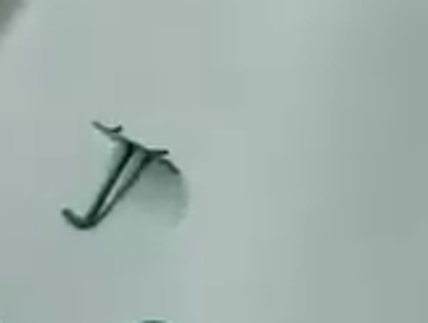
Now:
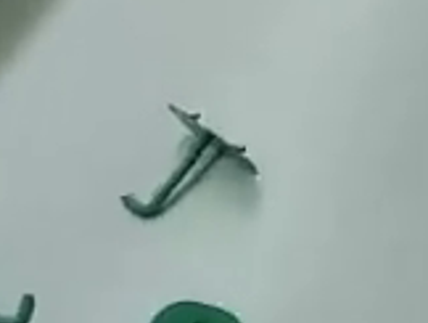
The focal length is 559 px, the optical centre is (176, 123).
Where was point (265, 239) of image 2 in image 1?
[196, 233]
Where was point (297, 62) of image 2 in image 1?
[216, 67]
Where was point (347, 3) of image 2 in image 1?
[261, 6]
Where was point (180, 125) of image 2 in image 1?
[106, 139]
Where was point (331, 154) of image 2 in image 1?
[252, 147]
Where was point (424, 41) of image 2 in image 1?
[336, 28]
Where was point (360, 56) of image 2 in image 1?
[275, 53]
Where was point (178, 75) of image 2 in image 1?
[107, 96]
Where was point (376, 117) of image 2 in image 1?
[293, 107]
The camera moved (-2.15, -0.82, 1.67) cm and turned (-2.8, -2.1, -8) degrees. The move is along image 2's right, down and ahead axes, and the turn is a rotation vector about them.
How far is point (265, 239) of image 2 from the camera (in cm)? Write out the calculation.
Match in image 1: (196, 233)
Lens distortion: small
With the camera's turn undone = (196, 233) rotated by (2.8, 2.1, 8) degrees = (203, 208)
Disparity in x = 203 − 265 = -62 px
Pixels from centre = 203 − 176 = 27 px
Depth = (focal length × move right − pixels from centre × move ahead) / disparity = (559 × (-2.15) − 27 × 1.67) / (-62) = (-1201.85 − 45.09) / (-62) = -1246.94 / (-62) = 20.1 cm
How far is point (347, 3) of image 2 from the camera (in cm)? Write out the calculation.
Match in image 1: (261, 6)
Lens distortion: too large to triangulate
Depth ≈ 26.6 cm
